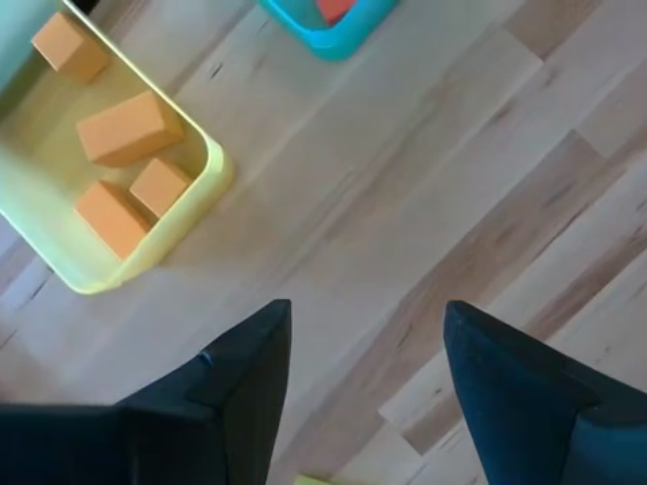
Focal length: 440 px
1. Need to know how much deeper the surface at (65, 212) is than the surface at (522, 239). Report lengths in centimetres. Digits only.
5.0
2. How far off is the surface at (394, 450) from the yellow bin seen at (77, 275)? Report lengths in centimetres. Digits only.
24.1
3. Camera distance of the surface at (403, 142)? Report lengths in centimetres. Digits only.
30.0
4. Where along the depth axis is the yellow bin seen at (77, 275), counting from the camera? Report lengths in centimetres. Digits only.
27.8
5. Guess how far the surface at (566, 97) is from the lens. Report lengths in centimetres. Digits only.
28.2
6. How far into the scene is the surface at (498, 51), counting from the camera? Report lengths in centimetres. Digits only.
28.9
